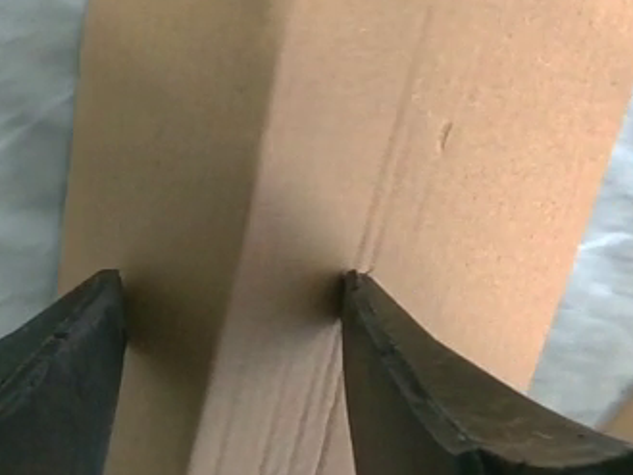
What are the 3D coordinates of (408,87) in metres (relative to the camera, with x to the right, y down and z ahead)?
(0.016, -0.026, 0.132)

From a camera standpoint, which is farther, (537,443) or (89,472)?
(89,472)

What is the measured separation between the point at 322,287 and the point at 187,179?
31mm

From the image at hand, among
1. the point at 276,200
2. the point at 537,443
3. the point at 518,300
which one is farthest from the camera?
the point at 518,300

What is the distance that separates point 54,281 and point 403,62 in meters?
0.09

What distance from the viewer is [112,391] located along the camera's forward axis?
5.21 inches

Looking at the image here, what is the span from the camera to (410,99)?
13.3cm

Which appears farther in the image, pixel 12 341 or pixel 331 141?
pixel 331 141

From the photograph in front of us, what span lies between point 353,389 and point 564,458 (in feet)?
0.22

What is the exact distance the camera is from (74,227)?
0.16 m

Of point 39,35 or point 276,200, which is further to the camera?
point 39,35

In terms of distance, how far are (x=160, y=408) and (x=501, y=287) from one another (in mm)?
78

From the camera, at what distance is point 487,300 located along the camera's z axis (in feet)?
0.55

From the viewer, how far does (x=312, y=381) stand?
0.476ft

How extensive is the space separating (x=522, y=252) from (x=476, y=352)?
2.5cm

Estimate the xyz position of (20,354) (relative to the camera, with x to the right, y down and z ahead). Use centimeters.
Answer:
(-3.9, 1.5, 9.7)

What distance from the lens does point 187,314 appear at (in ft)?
0.43

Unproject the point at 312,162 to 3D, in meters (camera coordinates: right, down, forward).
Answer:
(-0.001, -0.012, 0.126)

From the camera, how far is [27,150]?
153mm

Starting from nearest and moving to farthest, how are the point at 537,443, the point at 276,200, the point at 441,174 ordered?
the point at 537,443
the point at 276,200
the point at 441,174

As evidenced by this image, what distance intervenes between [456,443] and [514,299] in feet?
0.35

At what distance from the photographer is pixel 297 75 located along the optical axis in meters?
0.12

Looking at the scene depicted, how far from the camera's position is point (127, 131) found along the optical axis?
0.14 meters
